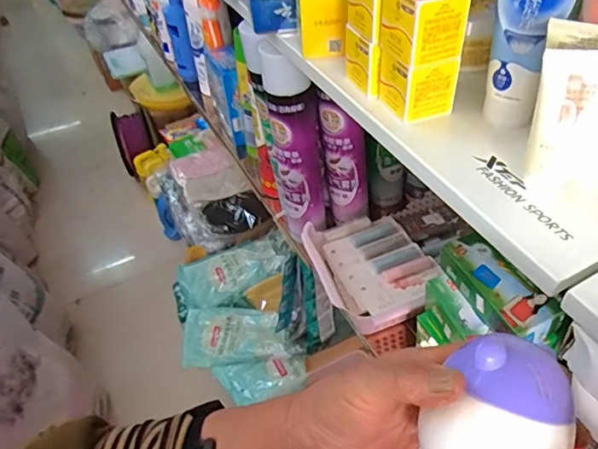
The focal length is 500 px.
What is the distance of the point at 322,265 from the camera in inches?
29.32

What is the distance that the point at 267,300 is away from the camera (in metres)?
1.350

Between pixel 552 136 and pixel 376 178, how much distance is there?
535 millimetres

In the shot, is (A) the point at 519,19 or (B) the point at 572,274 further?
(A) the point at 519,19

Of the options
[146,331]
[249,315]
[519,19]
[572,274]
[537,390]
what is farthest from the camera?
[146,331]

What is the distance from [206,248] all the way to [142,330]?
0.666 m

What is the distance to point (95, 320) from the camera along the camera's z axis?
182.1cm

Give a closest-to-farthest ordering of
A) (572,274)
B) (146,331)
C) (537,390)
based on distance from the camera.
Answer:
1. (537,390)
2. (572,274)
3. (146,331)

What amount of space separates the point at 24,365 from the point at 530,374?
1.212 meters

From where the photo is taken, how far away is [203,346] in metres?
1.280

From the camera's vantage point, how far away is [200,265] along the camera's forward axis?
140.1 cm

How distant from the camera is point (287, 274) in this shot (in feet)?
3.522

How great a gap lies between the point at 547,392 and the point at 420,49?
270 mm

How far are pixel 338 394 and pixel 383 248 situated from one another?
479mm

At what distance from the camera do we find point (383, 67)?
1.474 feet

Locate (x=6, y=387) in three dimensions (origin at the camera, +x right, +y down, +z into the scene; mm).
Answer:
(-631, 355, 1134)

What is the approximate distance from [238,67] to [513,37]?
61.3 cm

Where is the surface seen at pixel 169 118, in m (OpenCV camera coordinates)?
(-0.531, -0.438, 2.103)

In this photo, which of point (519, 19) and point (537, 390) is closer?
point (537, 390)

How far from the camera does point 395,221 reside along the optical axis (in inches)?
31.06

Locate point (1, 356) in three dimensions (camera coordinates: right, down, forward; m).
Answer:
(-0.634, 0.282, 1.121)

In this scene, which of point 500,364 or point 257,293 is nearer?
point 500,364

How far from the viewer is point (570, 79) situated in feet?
0.993
